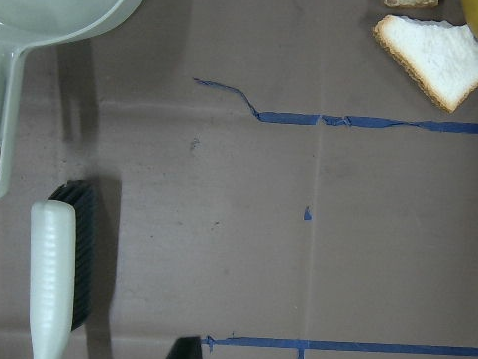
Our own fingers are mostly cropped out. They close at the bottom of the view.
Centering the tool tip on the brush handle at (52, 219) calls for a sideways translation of 23.7 centimeters left.
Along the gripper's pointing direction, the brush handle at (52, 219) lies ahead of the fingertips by 24.6 centimeters.
